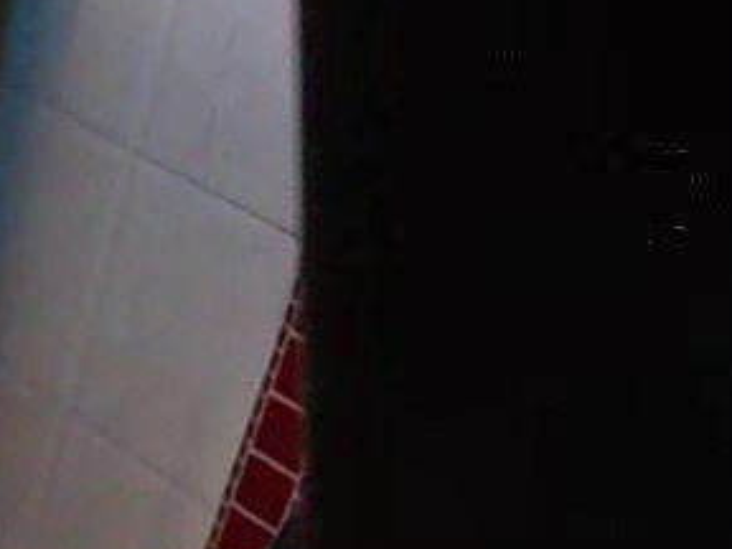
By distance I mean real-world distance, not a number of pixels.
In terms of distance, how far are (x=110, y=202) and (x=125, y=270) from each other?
5.0cm

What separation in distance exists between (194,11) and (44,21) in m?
0.13

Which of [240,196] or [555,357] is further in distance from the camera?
[240,196]

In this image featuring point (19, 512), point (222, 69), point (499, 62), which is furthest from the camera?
point (19, 512)

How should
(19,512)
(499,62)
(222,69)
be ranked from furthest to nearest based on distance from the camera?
(19,512) → (222,69) → (499,62)

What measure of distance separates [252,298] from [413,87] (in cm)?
64.8

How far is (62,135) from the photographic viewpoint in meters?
0.77

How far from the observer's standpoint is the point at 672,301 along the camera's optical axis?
0.186ft

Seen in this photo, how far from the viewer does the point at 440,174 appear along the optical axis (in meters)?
0.06

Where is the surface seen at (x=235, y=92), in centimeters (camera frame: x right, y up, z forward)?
(-8.5, 11.8, 68.6)

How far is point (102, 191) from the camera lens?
0.75 metres

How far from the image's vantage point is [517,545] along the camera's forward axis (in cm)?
6.0

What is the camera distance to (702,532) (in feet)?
0.19

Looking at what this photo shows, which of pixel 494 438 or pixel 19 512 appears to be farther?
pixel 19 512

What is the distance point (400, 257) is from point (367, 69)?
1.0cm

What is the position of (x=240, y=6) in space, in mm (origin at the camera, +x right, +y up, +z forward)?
(-80, 172, 677)

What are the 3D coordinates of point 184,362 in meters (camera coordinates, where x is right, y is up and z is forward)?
(-0.128, -0.063, 0.736)

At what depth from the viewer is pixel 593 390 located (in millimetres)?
57

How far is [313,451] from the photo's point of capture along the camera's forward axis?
0.06 m

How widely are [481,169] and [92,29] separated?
0.73 m

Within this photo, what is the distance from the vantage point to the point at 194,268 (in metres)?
0.72
